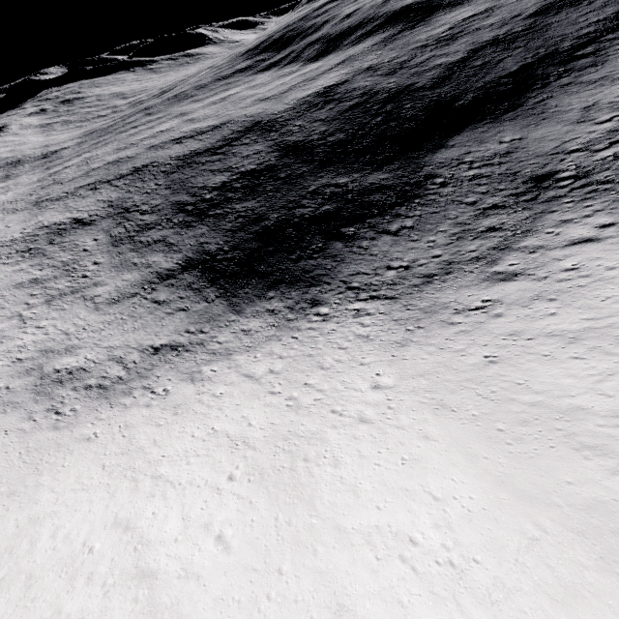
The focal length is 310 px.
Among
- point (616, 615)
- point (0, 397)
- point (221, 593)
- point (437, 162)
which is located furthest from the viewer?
point (437, 162)

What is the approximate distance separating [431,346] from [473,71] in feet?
173

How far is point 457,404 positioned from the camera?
18156 millimetres

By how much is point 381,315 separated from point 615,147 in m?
27.3

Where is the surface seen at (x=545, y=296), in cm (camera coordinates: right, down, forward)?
(1693, -94, 2225)

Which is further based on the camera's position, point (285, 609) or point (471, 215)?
point (471, 215)

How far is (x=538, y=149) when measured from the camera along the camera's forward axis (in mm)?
34312

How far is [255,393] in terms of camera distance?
82.9ft

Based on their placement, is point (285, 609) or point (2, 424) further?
point (2, 424)

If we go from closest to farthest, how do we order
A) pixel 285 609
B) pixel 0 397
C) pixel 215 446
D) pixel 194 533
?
pixel 285 609
pixel 194 533
pixel 215 446
pixel 0 397

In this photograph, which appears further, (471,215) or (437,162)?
(437,162)

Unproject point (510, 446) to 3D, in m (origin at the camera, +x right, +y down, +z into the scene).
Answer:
(9.60, 6.55, 14.80)

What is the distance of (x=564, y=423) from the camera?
14.9 m

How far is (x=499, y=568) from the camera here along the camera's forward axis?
1064 cm

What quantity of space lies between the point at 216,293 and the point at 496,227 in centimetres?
3181

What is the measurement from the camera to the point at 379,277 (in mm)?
32594

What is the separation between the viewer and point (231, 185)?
181ft

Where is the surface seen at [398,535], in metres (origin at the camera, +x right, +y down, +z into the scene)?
(3.63, 9.16, 12.55)

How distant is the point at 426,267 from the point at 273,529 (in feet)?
83.3

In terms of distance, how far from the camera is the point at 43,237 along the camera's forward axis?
54562 mm

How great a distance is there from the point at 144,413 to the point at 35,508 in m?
8.47

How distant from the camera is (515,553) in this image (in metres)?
10.9

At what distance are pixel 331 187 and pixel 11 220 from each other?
67.9 metres
